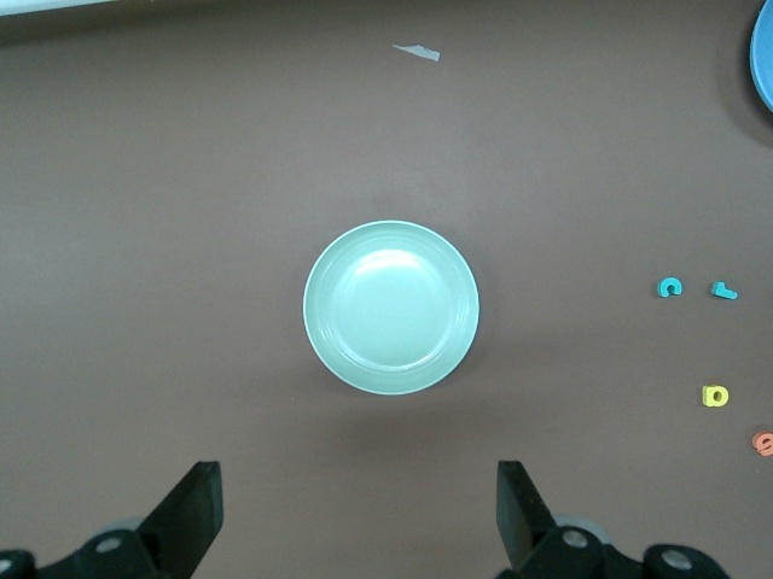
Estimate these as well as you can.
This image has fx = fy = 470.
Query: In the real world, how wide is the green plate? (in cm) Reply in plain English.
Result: It measures about 19.8 centimetres.
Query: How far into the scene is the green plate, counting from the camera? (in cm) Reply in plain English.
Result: About 54.3 centimetres.
